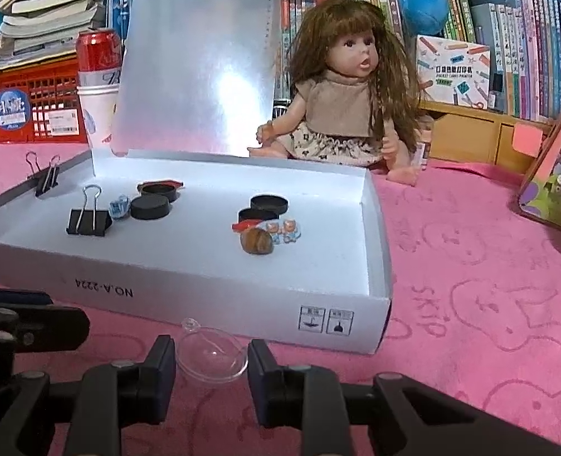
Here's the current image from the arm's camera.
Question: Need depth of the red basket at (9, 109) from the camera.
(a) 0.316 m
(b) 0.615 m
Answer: b

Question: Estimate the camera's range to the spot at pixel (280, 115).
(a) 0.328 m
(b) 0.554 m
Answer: b

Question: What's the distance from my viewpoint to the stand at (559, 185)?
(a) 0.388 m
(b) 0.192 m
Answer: a

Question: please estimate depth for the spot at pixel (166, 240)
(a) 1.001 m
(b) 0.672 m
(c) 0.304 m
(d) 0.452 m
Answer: c

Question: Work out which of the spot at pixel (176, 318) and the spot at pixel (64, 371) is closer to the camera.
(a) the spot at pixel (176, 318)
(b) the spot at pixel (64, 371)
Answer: b

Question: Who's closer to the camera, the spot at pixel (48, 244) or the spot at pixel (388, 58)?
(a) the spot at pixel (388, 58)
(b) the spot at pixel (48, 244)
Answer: b

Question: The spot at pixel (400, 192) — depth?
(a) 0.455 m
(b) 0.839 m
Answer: a

